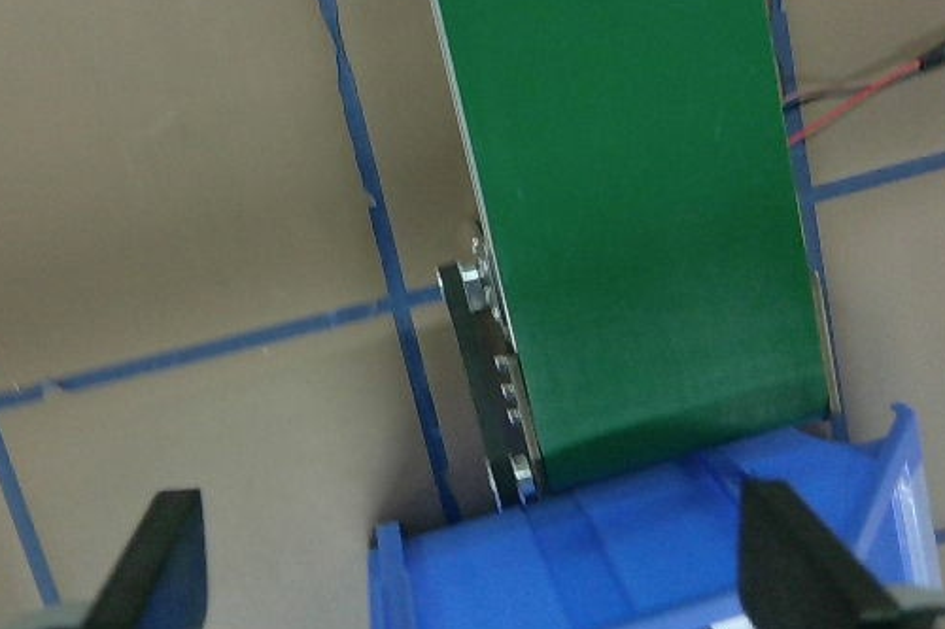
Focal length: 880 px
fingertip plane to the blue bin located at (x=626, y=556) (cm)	26
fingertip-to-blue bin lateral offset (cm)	10 to the right
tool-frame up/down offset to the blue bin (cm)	15 down
